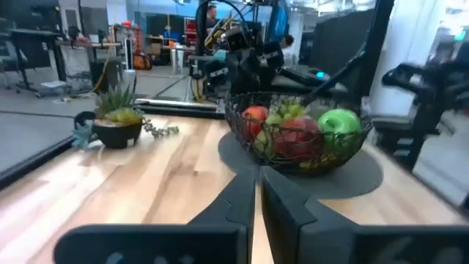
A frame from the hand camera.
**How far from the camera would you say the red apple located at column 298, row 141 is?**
42.7 centimetres

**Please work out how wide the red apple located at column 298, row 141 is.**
8.7 centimetres

